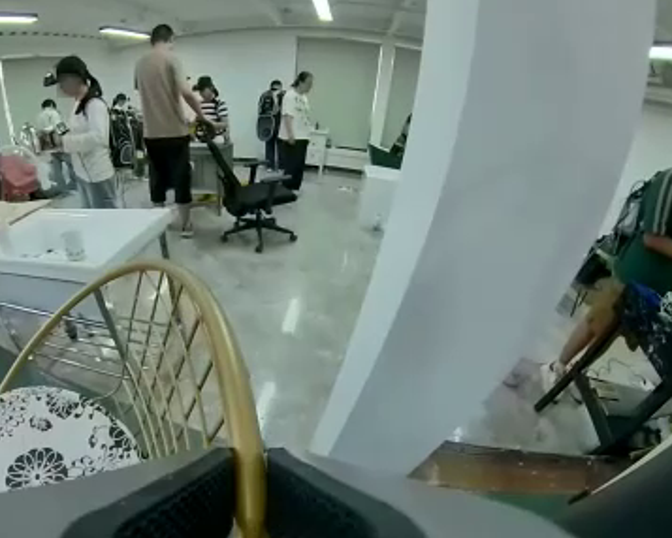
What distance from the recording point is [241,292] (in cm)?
182.4

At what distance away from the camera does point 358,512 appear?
59mm

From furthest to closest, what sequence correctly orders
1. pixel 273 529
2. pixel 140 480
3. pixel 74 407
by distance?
1. pixel 74 407
2. pixel 273 529
3. pixel 140 480

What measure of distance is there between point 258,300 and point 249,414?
1.771 m

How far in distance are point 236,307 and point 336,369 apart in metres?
0.722

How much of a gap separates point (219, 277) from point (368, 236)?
1.704 meters

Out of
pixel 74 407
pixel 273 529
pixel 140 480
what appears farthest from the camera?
pixel 74 407

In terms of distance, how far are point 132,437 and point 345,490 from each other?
366 millimetres

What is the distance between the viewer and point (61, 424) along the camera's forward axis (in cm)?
22.9

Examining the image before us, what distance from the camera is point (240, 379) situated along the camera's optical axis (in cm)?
10.3

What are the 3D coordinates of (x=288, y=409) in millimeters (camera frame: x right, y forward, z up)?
(-200, 1235, -663)

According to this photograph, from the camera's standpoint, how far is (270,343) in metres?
1.527

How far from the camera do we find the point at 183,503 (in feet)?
0.186

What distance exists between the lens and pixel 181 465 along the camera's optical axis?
72 mm

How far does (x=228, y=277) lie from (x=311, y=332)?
72.5cm

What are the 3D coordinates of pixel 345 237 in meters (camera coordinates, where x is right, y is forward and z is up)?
(0.096, 2.895, 0.308)

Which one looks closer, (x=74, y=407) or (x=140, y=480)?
(x=140, y=480)

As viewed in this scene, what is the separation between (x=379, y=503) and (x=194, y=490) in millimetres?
55

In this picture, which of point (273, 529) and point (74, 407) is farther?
point (74, 407)

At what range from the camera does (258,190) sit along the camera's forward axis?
2.356 metres

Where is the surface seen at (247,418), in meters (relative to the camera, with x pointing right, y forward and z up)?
(-0.033, 0.098, -0.059)

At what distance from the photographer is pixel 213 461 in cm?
7.9
